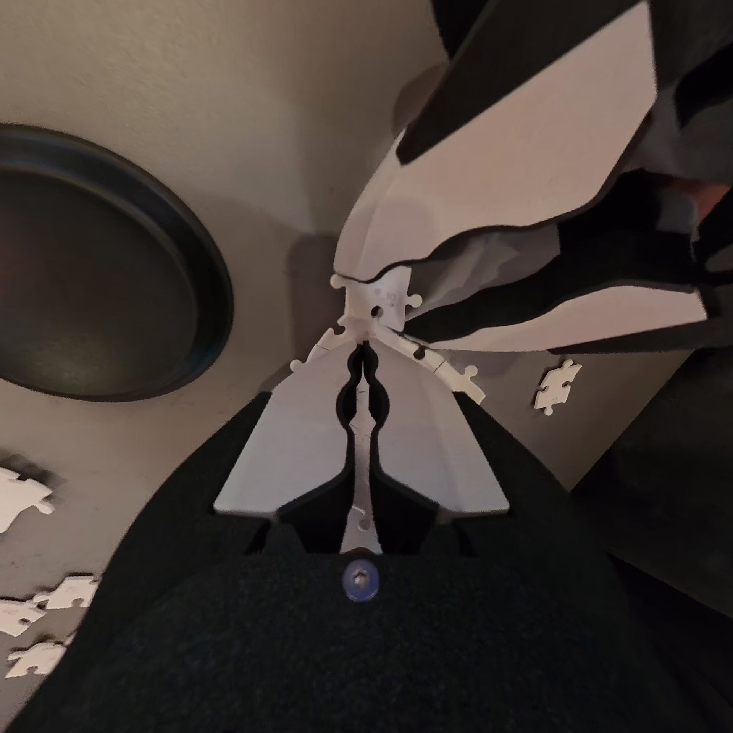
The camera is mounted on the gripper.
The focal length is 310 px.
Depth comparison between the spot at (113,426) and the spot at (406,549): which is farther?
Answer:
The spot at (406,549)
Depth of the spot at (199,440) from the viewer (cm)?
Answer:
14.9 cm
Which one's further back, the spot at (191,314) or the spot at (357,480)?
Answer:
The spot at (357,480)
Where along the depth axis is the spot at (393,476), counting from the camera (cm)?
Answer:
7.0 cm
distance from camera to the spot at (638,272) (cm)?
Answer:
7.2 cm
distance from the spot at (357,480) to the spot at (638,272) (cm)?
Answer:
16.6 cm
